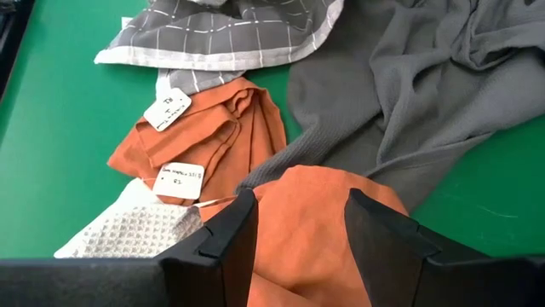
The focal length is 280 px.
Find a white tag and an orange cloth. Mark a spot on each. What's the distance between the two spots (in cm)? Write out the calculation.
White tag: pixel (179, 182), depth: about 28.4 cm
Orange cloth: pixel (226, 136), depth: about 29.7 cm
Offset across the image: about 6.7 cm
Depth offset = 29.7 - 28.4 = 1.3 cm
Distance = sqrt(offset across the image^2 + depth offset^2) = sqrt(6.7^2 + 1.3^2) = 6.8 cm
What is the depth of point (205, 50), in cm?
32.4
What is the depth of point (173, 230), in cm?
26.0
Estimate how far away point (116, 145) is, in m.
0.33
